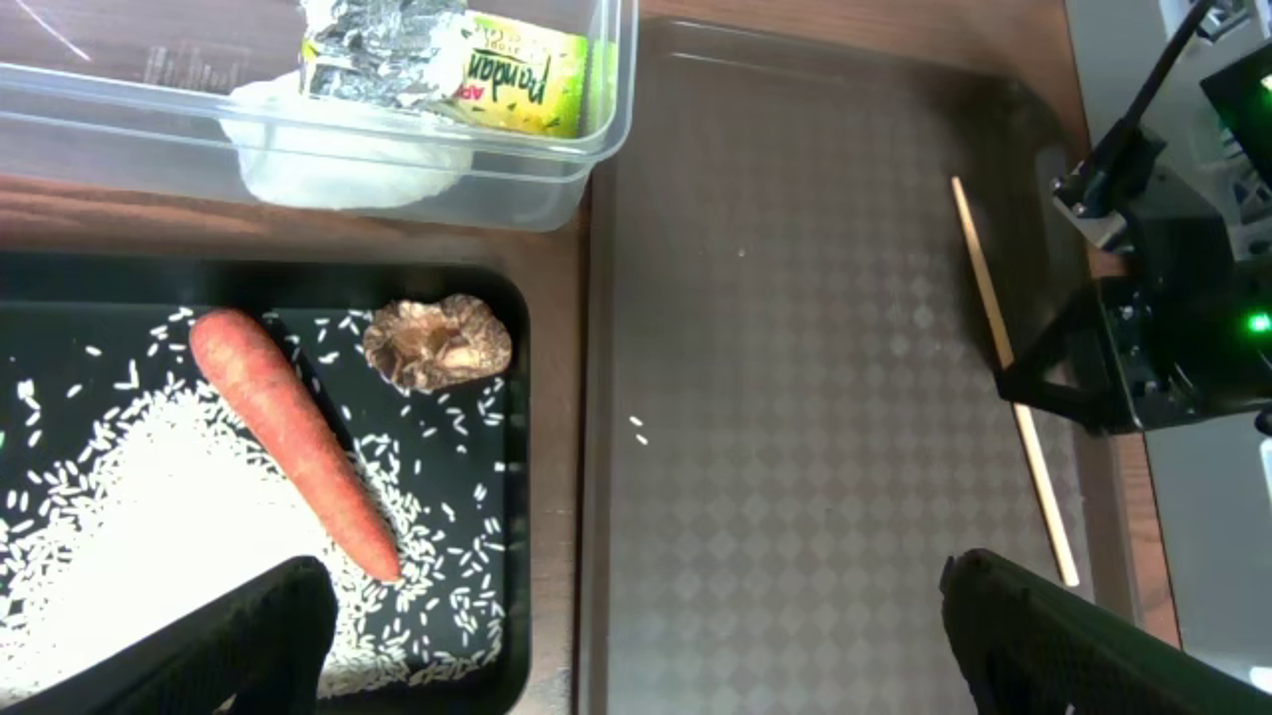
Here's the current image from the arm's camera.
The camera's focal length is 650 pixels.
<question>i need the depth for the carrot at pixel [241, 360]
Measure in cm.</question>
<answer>26</answer>
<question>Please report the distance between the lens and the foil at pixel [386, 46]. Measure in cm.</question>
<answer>27</answer>
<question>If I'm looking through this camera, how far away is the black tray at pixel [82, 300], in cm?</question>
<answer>28</answer>
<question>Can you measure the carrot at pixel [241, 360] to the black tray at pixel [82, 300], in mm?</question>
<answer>85</answer>
